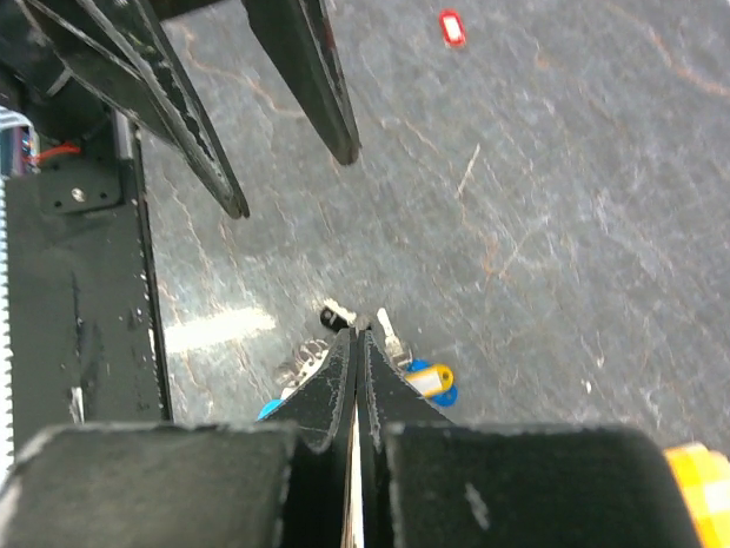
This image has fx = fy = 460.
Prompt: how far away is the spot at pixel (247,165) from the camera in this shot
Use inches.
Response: 17.7 in

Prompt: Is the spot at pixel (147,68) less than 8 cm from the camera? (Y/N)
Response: N

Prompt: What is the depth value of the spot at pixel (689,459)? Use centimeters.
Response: 37.1 cm

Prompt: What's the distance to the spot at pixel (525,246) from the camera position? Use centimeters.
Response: 43.9 cm

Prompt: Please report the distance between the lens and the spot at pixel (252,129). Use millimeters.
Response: 462 mm

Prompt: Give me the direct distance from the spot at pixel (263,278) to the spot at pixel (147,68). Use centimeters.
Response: 31.3 cm

